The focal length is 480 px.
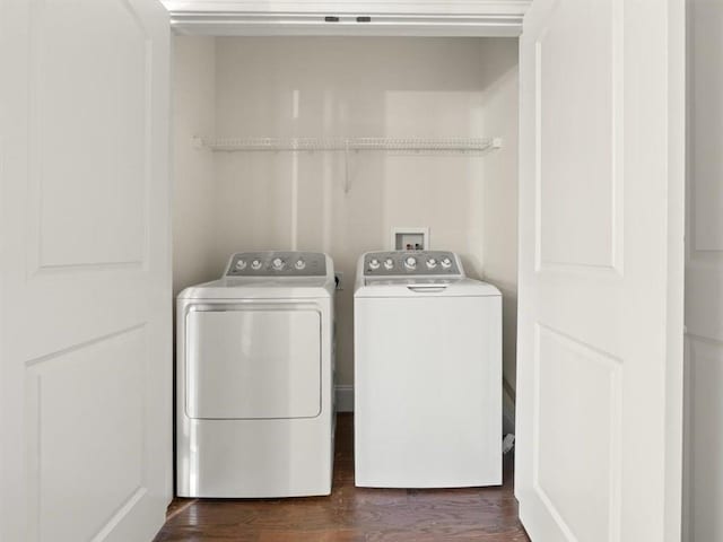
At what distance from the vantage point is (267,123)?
2.69 metres

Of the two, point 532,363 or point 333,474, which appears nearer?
point 532,363

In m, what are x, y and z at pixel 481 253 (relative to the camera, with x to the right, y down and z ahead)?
(0.69, -0.10, 2.71)

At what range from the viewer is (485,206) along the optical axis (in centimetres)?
266

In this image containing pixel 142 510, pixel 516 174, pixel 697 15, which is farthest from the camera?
pixel 516 174

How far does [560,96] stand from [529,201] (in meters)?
0.36

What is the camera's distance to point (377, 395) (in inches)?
73.3

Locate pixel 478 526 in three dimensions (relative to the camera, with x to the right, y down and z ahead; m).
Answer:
(0.41, 0.90, 1.67)

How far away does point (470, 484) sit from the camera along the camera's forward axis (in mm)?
1888

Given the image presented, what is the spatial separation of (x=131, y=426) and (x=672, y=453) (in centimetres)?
135

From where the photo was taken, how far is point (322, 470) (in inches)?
71.4

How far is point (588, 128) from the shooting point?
1130 millimetres

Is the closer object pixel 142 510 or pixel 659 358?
pixel 659 358

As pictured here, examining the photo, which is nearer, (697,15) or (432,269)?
(697,15)

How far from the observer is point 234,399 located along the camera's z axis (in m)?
1.79

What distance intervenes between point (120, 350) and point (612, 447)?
4.12ft

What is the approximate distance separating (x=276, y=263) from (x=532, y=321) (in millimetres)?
1280

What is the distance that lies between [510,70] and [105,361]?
208cm

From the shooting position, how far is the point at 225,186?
2691 mm

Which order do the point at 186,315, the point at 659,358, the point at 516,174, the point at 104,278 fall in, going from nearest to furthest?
the point at 659,358 → the point at 104,278 → the point at 186,315 → the point at 516,174

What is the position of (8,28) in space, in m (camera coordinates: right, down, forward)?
(-0.65, -0.45, 0.88)

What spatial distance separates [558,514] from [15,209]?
1511 mm

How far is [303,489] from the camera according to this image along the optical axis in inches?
71.6
